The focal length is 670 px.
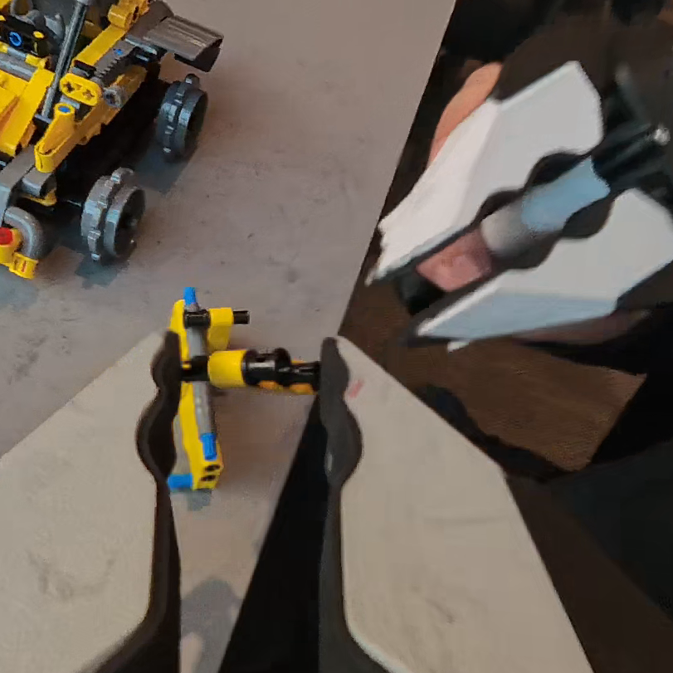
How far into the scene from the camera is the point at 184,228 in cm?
31.5

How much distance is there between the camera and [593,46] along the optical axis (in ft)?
0.738

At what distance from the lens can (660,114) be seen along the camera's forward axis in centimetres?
22.5

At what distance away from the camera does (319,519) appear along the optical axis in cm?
26.8

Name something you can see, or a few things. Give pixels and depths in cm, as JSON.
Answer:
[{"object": "grey table", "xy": [285, 92], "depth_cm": 41.0}]

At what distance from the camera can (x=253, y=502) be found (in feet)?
0.787

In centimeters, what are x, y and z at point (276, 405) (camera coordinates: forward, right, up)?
(27.1, -2.7, -3.0)

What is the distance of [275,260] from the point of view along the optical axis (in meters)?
0.322

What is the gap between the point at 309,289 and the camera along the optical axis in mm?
318

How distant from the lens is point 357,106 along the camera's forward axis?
1.397ft

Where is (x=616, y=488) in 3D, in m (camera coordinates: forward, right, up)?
(0.292, 0.114, -0.066)
